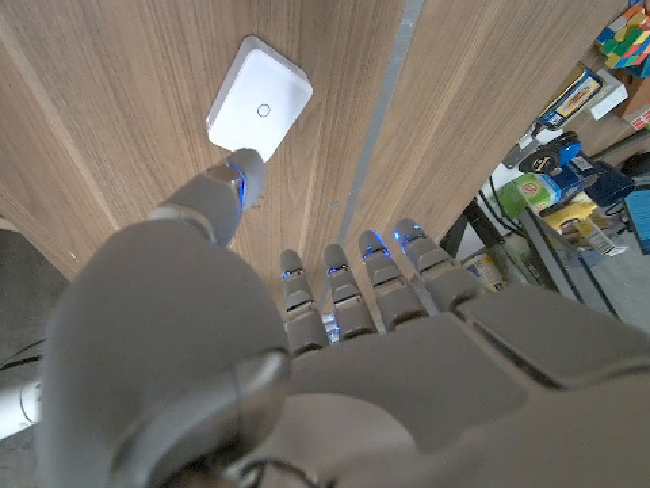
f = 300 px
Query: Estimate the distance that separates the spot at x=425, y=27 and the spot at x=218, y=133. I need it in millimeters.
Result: Going straight from the spot at x=425, y=27 to the spot at x=218, y=133 covers 239 mm.
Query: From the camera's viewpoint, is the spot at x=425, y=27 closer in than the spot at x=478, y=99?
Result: yes
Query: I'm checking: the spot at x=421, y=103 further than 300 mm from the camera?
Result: yes
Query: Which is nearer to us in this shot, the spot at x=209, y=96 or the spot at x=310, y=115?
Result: Between the spot at x=209, y=96 and the spot at x=310, y=115, the one closer to the camera is the spot at x=209, y=96.
